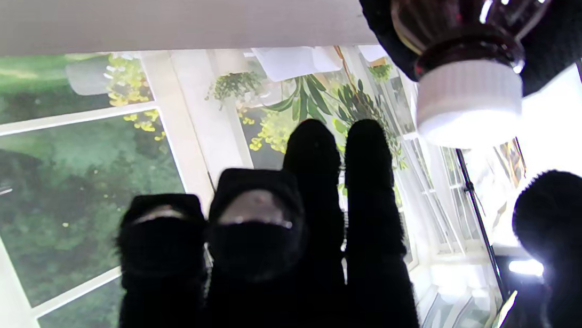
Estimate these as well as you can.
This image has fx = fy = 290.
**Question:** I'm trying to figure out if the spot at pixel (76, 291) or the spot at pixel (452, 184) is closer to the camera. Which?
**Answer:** The spot at pixel (76, 291)

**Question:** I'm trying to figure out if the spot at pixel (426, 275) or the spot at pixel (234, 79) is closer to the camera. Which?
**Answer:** The spot at pixel (234, 79)

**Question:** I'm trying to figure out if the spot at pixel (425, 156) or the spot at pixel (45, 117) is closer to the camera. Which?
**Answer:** The spot at pixel (45, 117)

